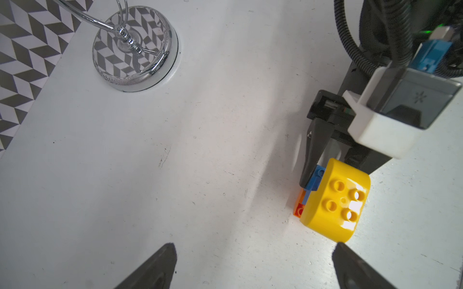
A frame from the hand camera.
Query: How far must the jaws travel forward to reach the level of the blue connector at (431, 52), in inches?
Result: 1.9
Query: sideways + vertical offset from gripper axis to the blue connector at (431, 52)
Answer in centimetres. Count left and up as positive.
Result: (-11.1, 9.5)
